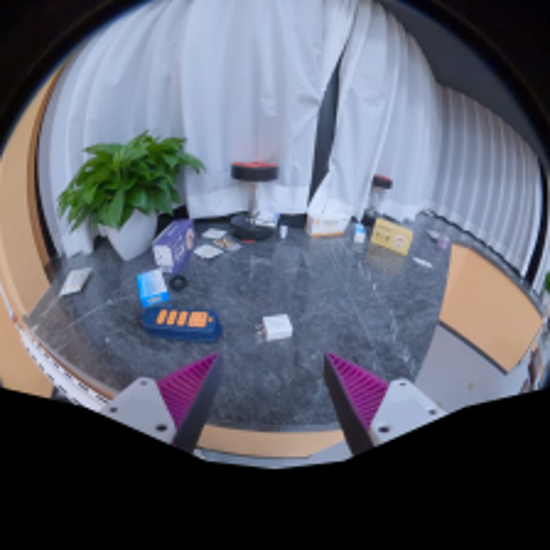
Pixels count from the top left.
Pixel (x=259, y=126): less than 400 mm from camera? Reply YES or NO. NO
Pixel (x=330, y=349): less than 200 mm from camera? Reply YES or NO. NO
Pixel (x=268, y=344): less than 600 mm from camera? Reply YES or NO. YES
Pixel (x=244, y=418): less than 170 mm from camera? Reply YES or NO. NO
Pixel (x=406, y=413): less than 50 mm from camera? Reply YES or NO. NO
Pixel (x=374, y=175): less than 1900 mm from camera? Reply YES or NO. YES
